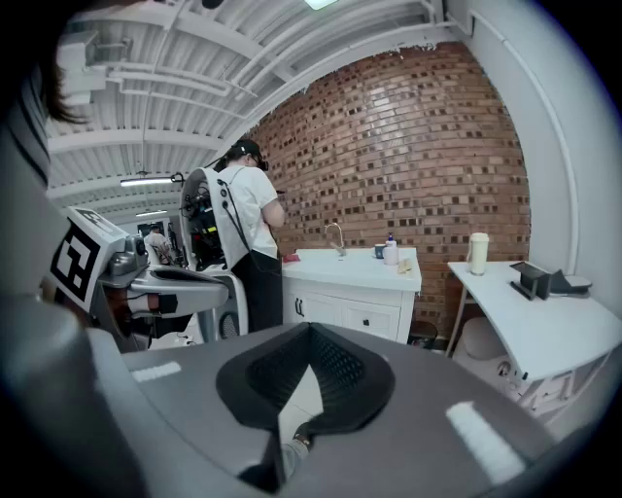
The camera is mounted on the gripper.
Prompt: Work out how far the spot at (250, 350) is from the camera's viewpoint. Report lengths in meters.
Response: 0.063 meters

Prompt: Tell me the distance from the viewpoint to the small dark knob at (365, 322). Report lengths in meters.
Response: 0.667 meters

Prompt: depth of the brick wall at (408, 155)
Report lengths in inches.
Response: 29.5 inches

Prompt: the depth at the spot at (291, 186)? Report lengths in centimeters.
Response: 131.2 centimeters

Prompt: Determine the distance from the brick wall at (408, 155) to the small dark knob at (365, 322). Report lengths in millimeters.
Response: 1038 millimeters

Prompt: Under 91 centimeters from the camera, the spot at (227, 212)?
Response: yes

